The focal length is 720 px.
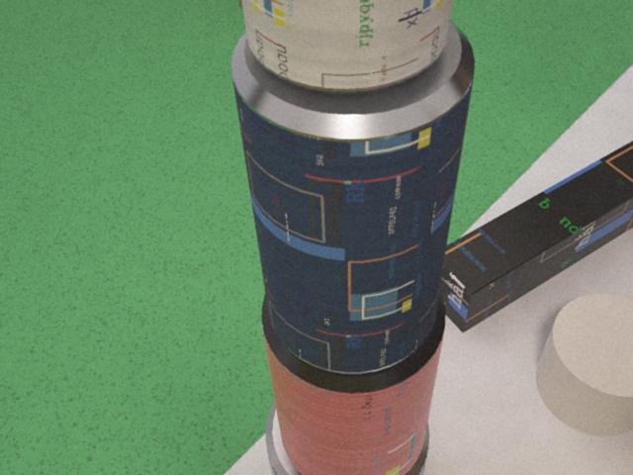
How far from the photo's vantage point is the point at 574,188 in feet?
1.524

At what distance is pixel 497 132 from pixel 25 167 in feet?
3.493

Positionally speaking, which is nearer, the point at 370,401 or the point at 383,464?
the point at 370,401

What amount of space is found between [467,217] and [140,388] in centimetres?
71.7

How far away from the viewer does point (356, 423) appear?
285mm

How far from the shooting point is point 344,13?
157 millimetres

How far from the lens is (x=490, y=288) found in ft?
1.387

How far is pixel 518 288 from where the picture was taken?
448 mm

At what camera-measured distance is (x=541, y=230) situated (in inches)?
17.43

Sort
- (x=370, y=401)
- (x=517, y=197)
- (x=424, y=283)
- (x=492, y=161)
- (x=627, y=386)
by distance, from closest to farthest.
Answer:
(x=424, y=283)
(x=370, y=401)
(x=627, y=386)
(x=517, y=197)
(x=492, y=161)

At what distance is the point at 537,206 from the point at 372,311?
25.8 centimetres

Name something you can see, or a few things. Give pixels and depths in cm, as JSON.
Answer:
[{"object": "can", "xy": [353, 205], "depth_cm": 19.3}]

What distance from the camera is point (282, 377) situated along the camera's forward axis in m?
0.285

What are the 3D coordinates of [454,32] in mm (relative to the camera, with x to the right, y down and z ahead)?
(37, -56, 195)

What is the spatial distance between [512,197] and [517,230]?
80mm

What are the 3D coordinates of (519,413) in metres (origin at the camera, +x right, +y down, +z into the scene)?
(0.116, 0.100, 0.410)

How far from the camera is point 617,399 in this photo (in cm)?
36.7

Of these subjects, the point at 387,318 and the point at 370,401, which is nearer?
the point at 387,318
